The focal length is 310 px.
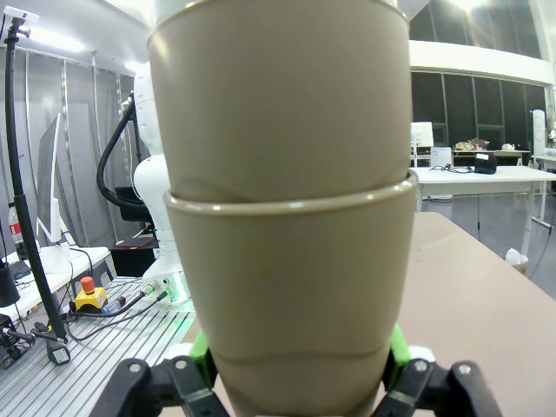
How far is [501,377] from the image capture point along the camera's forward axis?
0.840 feet

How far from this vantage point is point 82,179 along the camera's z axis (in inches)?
140.59

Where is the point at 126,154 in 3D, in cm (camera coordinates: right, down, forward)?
(-237.6, -103.1, 449.3)

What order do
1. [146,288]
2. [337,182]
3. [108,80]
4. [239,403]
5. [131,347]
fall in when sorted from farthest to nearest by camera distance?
[108,80] → [146,288] → [131,347] → [239,403] → [337,182]

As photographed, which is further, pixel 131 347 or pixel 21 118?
pixel 21 118

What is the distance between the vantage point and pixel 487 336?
331mm

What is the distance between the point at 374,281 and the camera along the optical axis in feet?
0.233

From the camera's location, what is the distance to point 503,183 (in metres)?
1.534

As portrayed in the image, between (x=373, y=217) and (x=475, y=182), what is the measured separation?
1.890m

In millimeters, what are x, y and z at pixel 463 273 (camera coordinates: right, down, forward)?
(358, 103, 514)

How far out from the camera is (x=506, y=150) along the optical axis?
5.173 m

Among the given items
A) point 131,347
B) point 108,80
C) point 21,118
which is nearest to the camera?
point 131,347

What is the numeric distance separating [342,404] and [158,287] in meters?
0.799

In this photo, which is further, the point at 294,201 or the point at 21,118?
the point at 21,118

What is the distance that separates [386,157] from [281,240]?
0.028 meters

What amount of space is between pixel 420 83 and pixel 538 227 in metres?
3.654

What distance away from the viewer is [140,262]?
7.380 feet

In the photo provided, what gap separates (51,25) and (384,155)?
3755mm

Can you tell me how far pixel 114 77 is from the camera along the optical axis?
13.162 ft

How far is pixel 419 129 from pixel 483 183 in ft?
13.391

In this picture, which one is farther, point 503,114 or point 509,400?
point 503,114

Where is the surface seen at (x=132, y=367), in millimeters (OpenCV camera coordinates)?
(-47, 49, 87)

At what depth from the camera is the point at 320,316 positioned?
7.1 centimetres
